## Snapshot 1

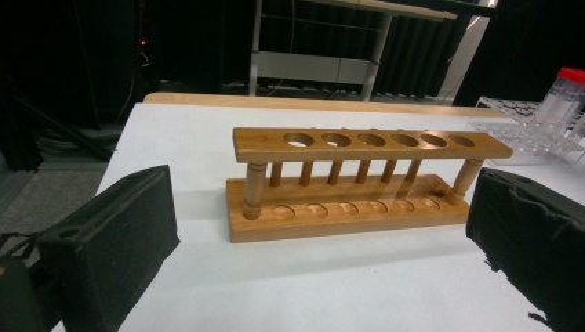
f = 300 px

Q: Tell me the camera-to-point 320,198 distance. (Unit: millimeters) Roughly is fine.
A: 277 millimeters
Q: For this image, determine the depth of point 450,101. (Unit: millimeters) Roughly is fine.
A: 2646 millimeters
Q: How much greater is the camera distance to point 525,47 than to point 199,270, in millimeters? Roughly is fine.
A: 1059 millimeters
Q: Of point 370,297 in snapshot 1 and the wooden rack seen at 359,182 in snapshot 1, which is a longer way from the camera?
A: the wooden rack seen at 359,182 in snapshot 1
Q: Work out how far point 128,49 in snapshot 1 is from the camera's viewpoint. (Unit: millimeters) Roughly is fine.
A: 1220 millimeters
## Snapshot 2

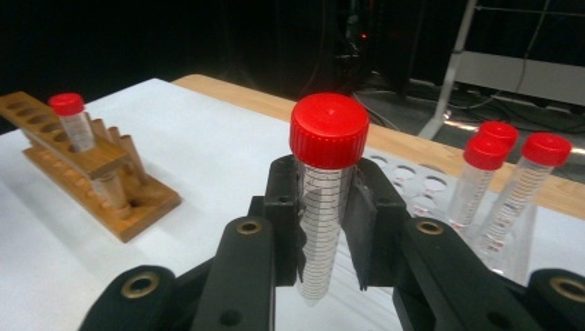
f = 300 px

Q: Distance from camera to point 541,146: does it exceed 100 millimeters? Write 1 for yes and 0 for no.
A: 1
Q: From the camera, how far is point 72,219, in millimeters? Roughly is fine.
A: 307 millimeters
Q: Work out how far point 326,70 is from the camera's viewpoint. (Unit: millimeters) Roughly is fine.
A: 1587 millimeters
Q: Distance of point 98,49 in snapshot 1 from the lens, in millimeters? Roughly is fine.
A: 1176 millimeters
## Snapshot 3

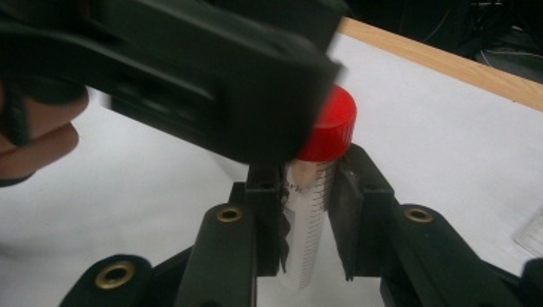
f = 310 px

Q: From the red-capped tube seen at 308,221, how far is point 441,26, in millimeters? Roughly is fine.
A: 1547 millimeters
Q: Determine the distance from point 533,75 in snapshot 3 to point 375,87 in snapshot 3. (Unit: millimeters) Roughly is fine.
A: 1585 millimeters
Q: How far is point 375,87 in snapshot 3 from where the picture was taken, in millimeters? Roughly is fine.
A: 384 millimeters
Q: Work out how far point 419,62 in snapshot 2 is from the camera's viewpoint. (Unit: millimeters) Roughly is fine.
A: 2019 millimeters
